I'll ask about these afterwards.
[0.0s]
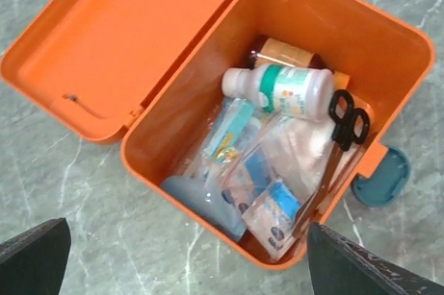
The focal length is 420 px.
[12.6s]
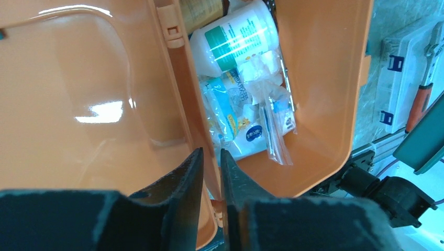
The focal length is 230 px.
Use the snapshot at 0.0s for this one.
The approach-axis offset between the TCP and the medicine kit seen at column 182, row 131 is 212 millimeters.
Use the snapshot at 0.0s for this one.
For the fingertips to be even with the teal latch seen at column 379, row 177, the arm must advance 119 millimeters.
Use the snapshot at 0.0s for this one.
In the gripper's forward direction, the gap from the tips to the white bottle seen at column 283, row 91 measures 211 millimeters.
